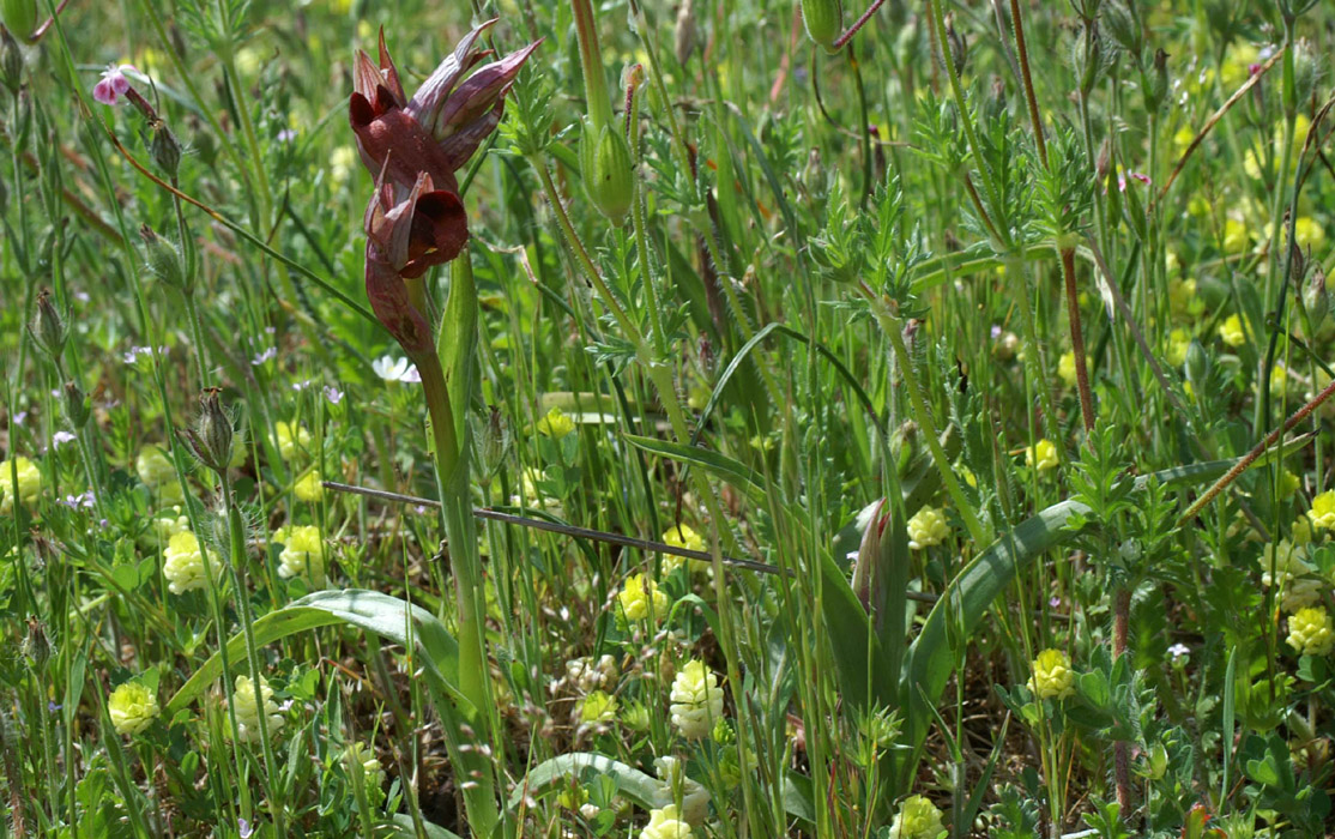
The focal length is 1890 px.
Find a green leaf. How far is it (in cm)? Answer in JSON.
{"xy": [986, 589], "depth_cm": 42.3}
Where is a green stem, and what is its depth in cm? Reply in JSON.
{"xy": [925, 417], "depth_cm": 42.3}
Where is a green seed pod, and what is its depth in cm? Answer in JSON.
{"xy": [608, 171], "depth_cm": 39.5}
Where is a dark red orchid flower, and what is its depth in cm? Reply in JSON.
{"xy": [421, 170], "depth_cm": 38.4}
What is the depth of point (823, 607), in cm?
41.5
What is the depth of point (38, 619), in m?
0.48
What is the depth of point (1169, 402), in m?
0.50
